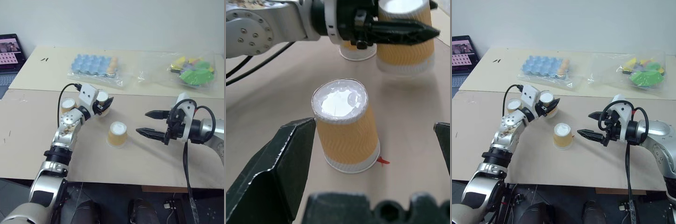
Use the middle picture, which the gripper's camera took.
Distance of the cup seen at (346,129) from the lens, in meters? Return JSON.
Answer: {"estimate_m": 0.175}
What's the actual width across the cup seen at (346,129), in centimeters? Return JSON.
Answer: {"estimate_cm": 5.7}
